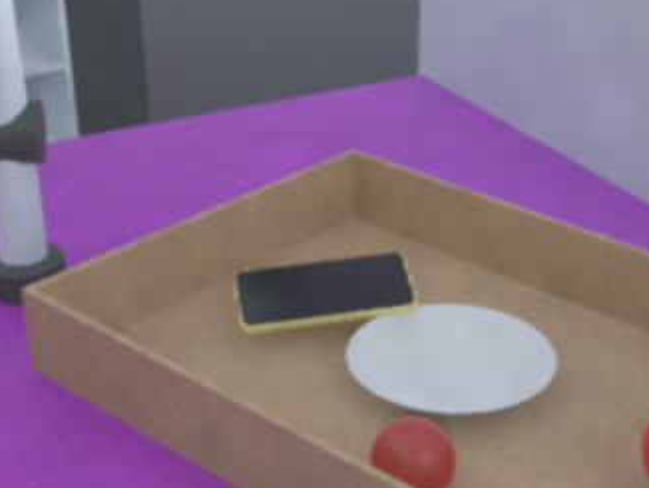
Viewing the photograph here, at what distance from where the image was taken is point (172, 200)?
139.4 cm

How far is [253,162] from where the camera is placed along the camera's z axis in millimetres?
1485

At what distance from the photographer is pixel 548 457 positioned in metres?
0.964

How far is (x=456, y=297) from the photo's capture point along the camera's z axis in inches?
46.81

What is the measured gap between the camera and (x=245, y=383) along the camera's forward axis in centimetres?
106.2

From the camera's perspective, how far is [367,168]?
1305 mm

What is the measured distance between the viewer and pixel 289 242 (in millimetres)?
1279

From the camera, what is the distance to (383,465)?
35.08 inches

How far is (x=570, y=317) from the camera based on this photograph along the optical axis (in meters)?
1.154

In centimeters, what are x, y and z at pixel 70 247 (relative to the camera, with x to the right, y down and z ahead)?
(-24.9, 0.5, 129.4)
